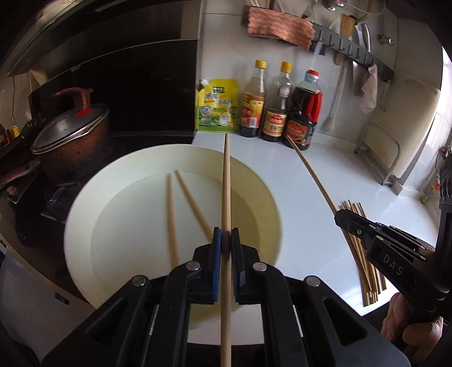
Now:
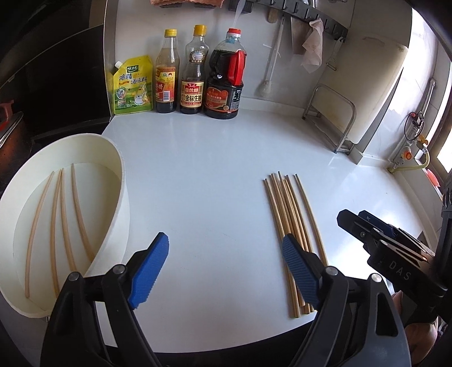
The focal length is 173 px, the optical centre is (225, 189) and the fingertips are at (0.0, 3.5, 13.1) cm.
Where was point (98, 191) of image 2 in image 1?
[216, 201]
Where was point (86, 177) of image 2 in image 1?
[197, 186]
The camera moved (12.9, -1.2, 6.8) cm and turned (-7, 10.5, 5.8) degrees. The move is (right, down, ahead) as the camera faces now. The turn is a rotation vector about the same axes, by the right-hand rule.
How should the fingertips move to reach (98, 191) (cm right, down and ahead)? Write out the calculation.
In image 1: (216, 201)
Lens distortion: too large to triangulate
Depth ≈ 21.1 cm
Right of the camera ≈ -19.2 cm
Down from the camera ≈ 0.3 cm
Offset = (right, down, depth) − fingertips = (-19.2, 0.3, 21.1) − (0.0, 3.5, 13.1) = (-19.2, -3.2, 8.0) cm
If I closed now, would that point be between the fingertips? no
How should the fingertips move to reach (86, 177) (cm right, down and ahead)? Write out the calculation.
In image 1: (197, 186)
Lens distortion: too large to triangulate
Depth ≈ 22.1 cm
Right of the camera ≈ -23.4 cm
Down from the camera ≈ -2.0 cm
Offset = (right, down, depth) − fingertips = (-23.4, -2.0, 22.1) − (0.0, 3.5, 13.1) = (-23.4, -5.5, 9.0) cm
If I closed now, would that point be between the fingertips? no
